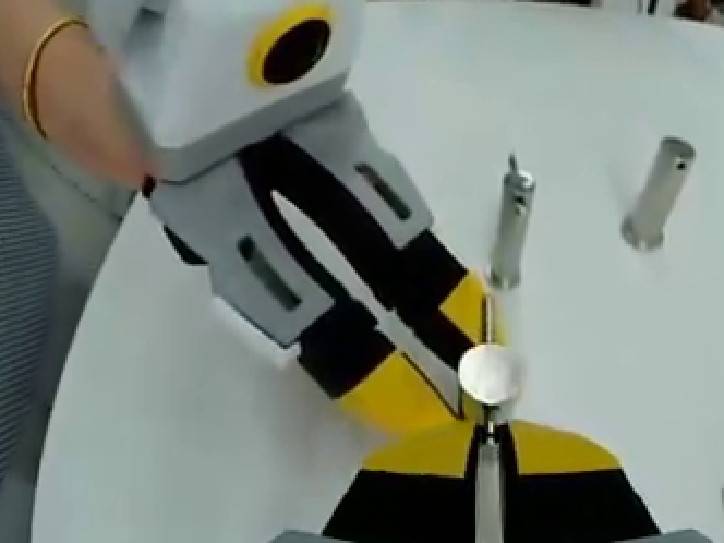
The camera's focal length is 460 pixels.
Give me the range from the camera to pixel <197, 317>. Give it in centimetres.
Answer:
Close to 22.9 cm.
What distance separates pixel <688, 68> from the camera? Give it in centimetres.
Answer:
Depth: 35.7 cm.
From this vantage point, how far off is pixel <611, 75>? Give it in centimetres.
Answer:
I'd estimate 34.8 cm.
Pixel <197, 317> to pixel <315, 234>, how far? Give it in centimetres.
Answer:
Approximately 8.0 cm.
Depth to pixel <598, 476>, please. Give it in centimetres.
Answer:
I'd say 7.4 cm.
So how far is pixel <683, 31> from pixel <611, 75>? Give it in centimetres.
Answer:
Looks like 22.7 cm.
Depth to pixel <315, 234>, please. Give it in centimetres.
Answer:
25.7 cm, roughly.
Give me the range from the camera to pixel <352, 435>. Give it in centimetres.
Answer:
About 18.4 cm.
